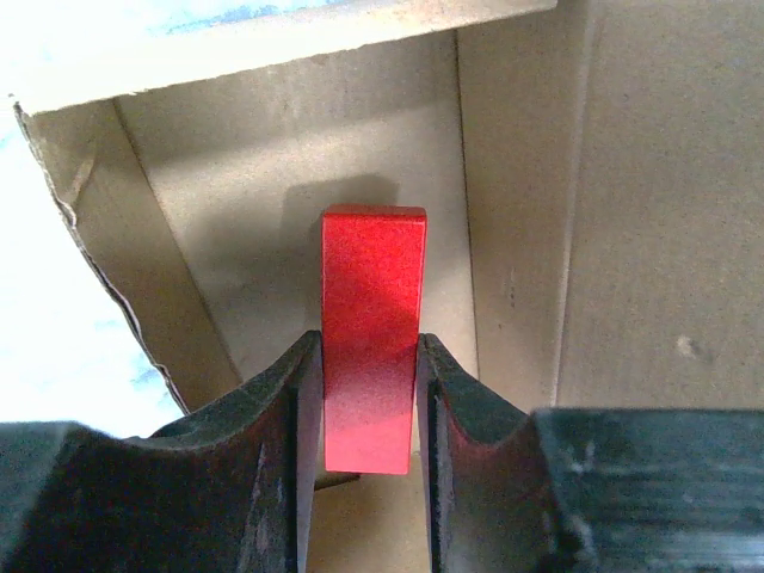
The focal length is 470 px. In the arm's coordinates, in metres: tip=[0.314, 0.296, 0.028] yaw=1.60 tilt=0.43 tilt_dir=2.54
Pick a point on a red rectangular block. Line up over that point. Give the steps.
Red rectangular block: pixel (373, 245)
Going straight down, the gripper lands at: (381, 336)
Gap right in the image ≈ -0.003 m
Gap up in the image ≈ 0.036 m
Image right, in the arm's axes = (cos(yaw), sin(yaw)) = (cos(1.60), sin(1.60)) = (-0.029, 1.000)
Image up, in the arm's axes = (-sin(yaw), cos(yaw)) = (-1.000, -0.029)
Move = gap right × image right + gap up × image up = -0.003 × (-0.029, 1.000) + 0.036 × (-1.000, -0.029) = (-0.036, -0.004) m
New position = tip + move = (0.314, 0.296) + (-0.036, -0.004) = (0.278, 0.292) m
Length of the move = √((-0.036)² + (-0.004)²) = 0.036 m
Lined up already (within 0.02 m)? 0.036 ≥ 0.02, so no
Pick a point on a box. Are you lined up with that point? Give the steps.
Box: pixel (577, 143)
Going straight down, the gripper lands at: (381, 336)
Gap right in the image ≈ 0.035 m
Gap up in the image ≈ 0.067 m
Image right, in the arm's axes = (cos(yaw), sin(yaw)) = (cos(1.60), sin(1.60)) = (-0.029, 1.000)
Image up, in the arm's axes = (-sin(yaw), cos(yaw)) = (-1.000, -0.029)
Move = gap right × image right + gap up × image up = 0.035 × (-0.029, 1.000) + 0.067 × (-1.000, -0.029) = (-0.068, 0.033) m
New position = tip + move = (0.314, 0.296) + (-0.068, 0.033) = (0.246, 0.329) m
Length of the move = √((-0.068)² + 0.033²) = 0.076 m
Lined up (within 0.02 m)? 0.076 ≥ 0.02, so no
